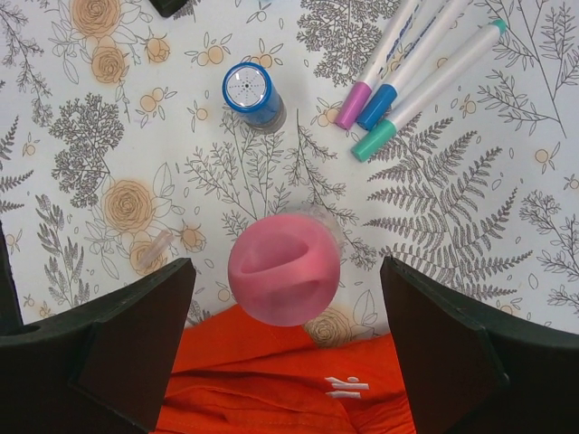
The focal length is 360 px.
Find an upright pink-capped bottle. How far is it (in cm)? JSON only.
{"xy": [282, 264], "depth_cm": 12.4}
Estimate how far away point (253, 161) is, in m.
0.253
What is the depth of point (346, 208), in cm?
24.7
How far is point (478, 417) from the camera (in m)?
0.075
